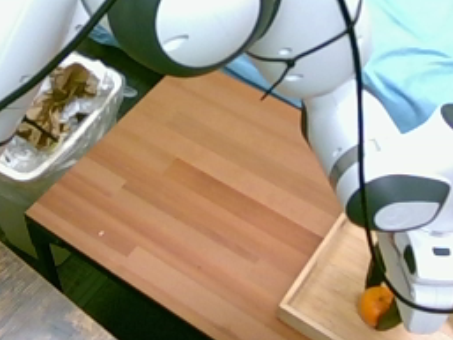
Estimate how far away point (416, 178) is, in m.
0.726
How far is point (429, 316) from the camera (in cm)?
82.0
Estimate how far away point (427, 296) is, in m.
0.804
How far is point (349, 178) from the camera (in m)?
0.755
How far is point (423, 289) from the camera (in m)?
0.804
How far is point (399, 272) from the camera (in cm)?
88.7
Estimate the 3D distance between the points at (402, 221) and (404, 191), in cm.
3.9
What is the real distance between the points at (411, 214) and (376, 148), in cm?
7.6
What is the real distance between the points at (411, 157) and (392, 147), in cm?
2.4
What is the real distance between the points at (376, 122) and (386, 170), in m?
0.070
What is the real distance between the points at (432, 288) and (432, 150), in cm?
17.6
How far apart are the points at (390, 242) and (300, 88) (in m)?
0.435
